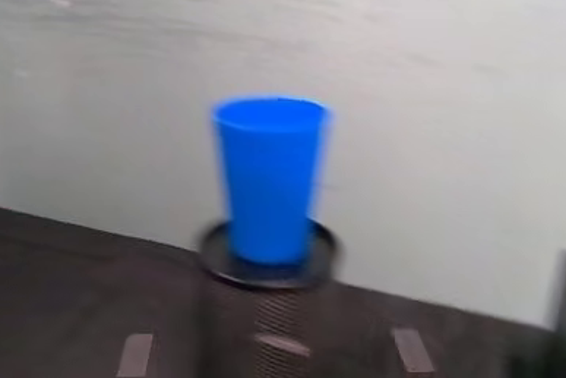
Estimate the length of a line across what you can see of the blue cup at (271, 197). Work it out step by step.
True size ≈ 9.6 cm
Edge pixels: (271, 97), (271, 264)
Apparent size = 264 - 97 = 167 px
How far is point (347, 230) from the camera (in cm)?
78.5
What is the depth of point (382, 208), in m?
0.755
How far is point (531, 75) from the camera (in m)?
0.634
